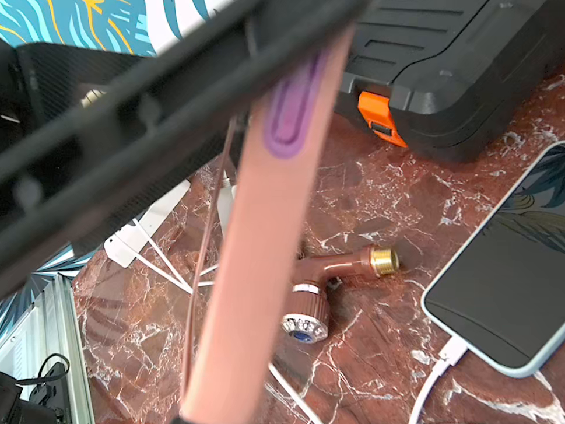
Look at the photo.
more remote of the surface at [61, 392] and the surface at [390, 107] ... The surface at [61, 392]
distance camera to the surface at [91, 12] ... 56 cm
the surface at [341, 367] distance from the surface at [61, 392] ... 39 cm
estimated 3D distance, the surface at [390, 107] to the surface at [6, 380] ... 47 cm
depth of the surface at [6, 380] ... 39 cm
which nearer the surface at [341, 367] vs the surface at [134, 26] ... The surface at [341, 367]
